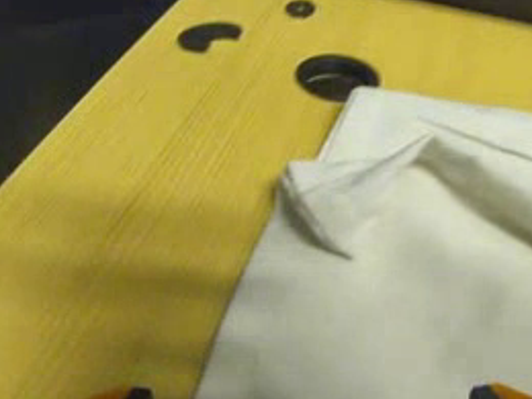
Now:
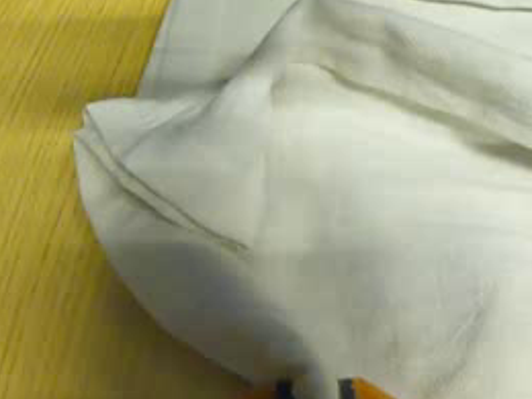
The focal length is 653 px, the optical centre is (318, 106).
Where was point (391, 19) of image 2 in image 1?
[473, 155]
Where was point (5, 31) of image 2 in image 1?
[202, 119]
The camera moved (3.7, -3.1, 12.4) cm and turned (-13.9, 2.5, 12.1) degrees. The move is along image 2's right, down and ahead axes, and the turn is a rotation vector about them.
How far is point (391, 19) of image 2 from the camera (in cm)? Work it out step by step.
In image 1: (473, 155)
Lens distortion: too large to triangulate
Estimated depth ≈ 18.5 cm
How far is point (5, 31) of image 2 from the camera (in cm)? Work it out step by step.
In image 1: (202, 119)
Lens distortion: too large to triangulate
Estimated depth ≈ 24.2 cm
